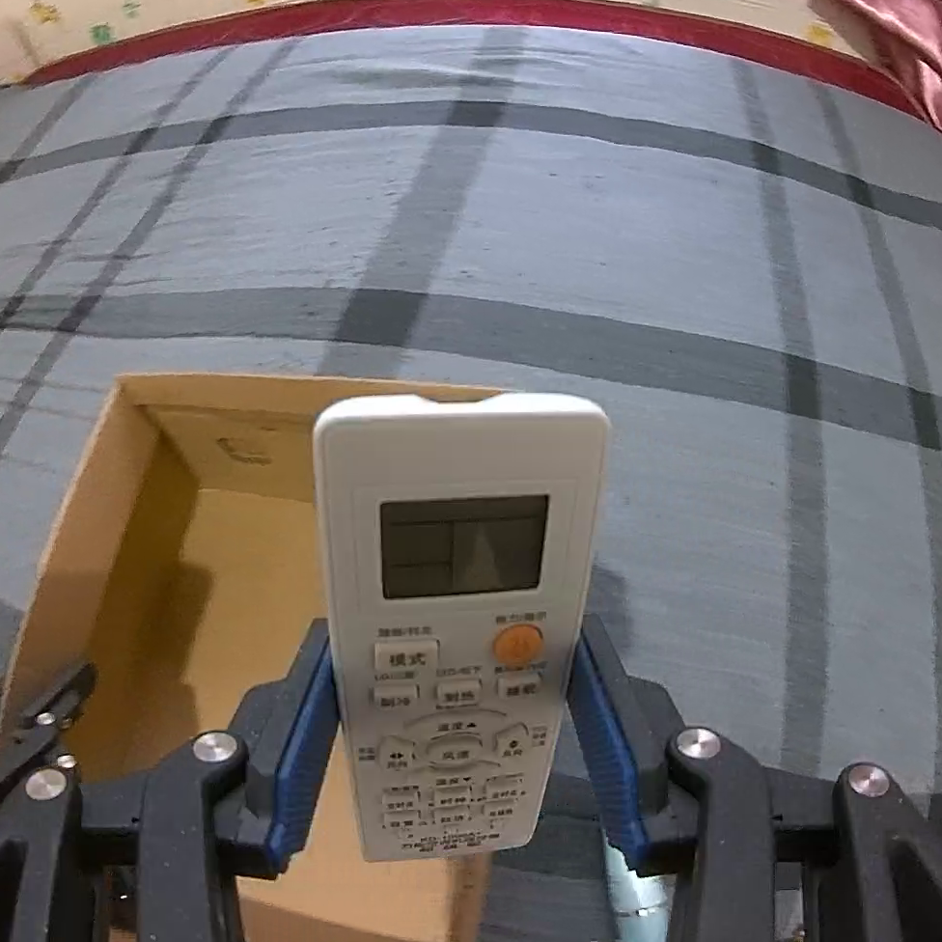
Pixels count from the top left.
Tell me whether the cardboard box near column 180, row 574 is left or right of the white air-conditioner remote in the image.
Left.
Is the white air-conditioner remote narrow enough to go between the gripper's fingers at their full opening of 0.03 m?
No.
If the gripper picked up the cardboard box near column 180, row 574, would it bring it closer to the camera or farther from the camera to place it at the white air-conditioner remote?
Closer.
